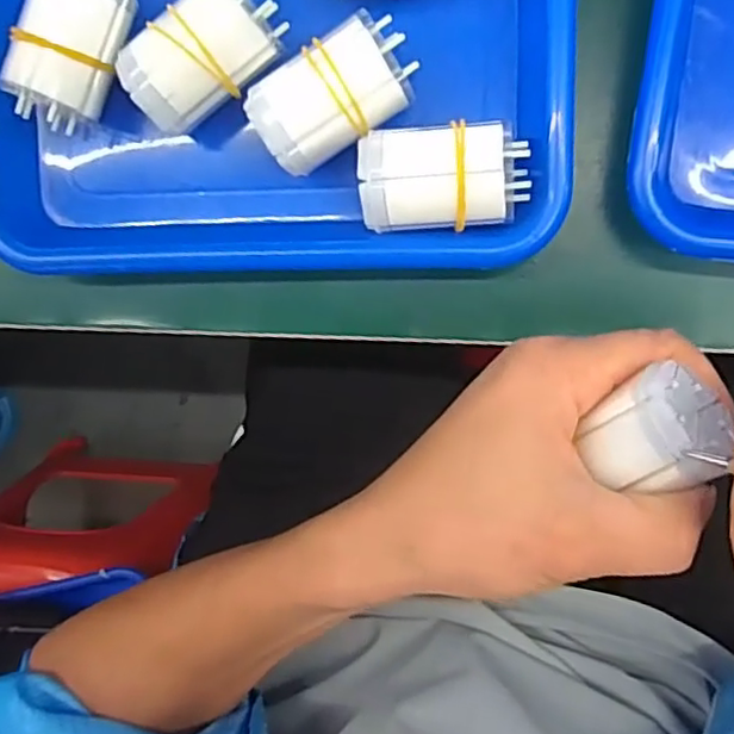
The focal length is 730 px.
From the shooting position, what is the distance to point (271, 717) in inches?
16.26

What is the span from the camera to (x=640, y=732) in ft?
1.31

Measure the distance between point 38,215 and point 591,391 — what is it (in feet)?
0.82

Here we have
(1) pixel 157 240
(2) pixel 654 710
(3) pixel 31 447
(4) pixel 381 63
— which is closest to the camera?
(4) pixel 381 63

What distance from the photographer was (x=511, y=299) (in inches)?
12.35

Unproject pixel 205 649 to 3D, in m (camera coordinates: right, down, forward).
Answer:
(-0.067, 0.118, 0.305)

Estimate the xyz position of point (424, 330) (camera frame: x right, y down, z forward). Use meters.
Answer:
(0.025, -0.016, 0.317)

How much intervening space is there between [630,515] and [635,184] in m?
0.13

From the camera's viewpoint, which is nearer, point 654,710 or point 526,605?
point 654,710

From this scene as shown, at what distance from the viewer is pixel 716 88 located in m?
0.29

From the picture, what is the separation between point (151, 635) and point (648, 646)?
297 mm

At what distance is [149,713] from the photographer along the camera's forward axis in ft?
1.09

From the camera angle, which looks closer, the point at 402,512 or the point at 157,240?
the point at 402,512

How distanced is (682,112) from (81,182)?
0.26 metres

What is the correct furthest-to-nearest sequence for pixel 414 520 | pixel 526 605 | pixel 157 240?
pixel 526 605
pixel 157 240
pixel 414 520

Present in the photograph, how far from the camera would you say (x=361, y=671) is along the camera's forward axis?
0.42 meters

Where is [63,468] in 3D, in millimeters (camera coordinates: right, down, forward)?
(-451, 152, 1090)

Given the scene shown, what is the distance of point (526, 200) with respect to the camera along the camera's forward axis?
28.8cm

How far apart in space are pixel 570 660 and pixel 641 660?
5.4 cm

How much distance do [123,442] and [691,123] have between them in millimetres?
1010

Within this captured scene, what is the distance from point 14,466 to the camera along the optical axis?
3.875 ft

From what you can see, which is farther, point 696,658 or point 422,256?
point 696,658

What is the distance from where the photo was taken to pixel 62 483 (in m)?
1.13
